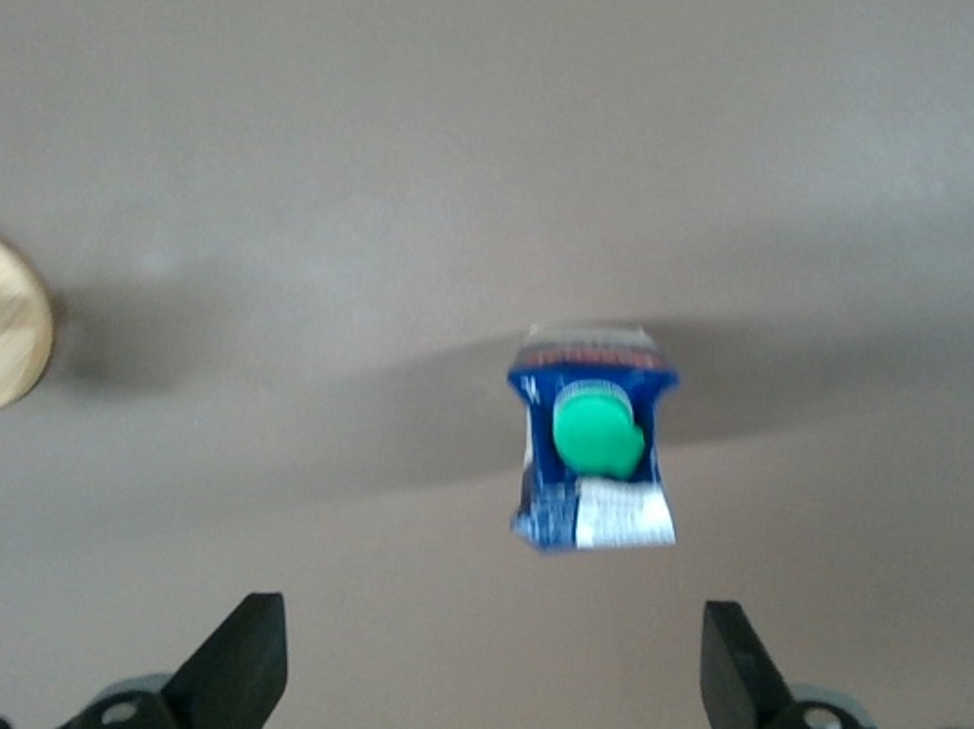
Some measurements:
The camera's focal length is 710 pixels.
Does the green cap near (600, 441) measure under 1 centimetre across? Yes or no?
no

How far should the green cap near (600, 441) move left/right, up/down and forward/back, in the camera's frame, to reach where the dark blue gable-top milk carton near (589, 382) is? In cm, please.
left 0.4 centimetres / up 2.3 centimetres / forward 0.3 centimetres

